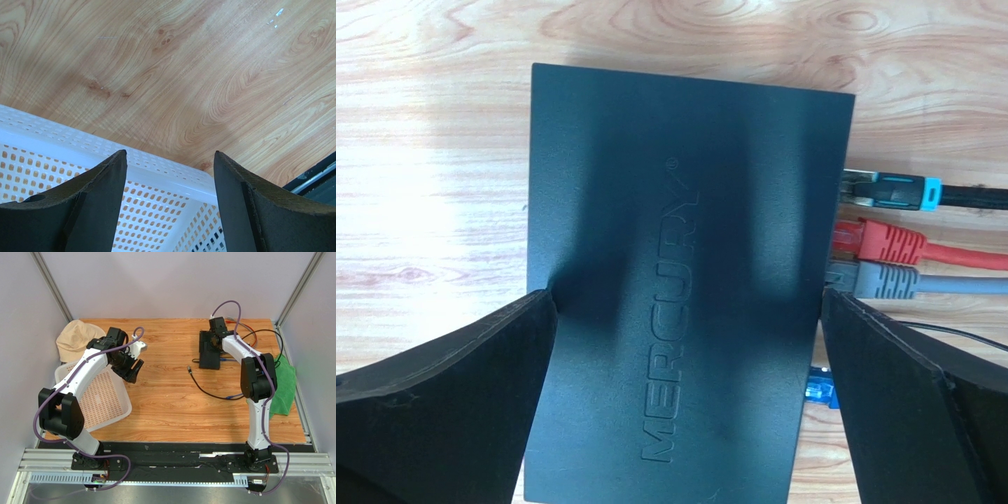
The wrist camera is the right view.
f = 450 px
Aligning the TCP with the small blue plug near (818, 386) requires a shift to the right.
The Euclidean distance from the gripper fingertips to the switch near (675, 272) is 1.2 cm.
